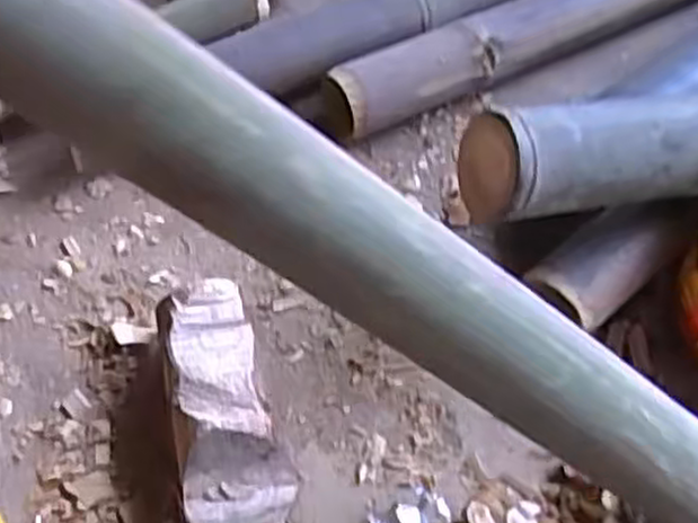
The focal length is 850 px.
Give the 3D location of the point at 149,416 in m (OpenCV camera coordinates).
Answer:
(-0.139, 0.106, 0.586)

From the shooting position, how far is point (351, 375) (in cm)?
62.0

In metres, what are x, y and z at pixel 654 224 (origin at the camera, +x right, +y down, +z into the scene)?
(0.220, -0.028, 0.634)

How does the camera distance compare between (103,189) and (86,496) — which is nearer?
(86,496)

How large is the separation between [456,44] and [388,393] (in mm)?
288

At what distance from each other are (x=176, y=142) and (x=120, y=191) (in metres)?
0.376

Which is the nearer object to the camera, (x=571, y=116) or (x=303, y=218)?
(x=303, y=218)

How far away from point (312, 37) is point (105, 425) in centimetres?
34.9

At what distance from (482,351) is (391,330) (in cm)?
4.3

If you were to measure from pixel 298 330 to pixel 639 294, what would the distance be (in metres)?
0.250

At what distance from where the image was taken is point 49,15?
0.947ft

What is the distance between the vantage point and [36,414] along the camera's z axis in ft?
1.907

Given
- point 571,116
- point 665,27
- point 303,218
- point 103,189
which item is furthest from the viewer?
point 665,27

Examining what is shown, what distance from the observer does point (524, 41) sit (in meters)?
0.711

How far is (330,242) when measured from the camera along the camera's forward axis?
36.1 cm

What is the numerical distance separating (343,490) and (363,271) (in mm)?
258

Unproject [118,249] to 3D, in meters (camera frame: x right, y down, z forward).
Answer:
(-0.180, -0.010, 0.651)

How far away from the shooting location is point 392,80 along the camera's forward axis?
0.685 m

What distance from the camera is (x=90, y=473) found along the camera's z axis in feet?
1.849

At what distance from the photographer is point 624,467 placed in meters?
0.466

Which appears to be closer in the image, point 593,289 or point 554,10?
point 593,289

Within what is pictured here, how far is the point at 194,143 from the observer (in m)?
0.323

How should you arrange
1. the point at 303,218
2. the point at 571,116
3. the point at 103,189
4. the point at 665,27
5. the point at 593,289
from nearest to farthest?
the point at 303,218
the point at 571,116
the point at 593,289
the point at 103,189
the point at 665,27
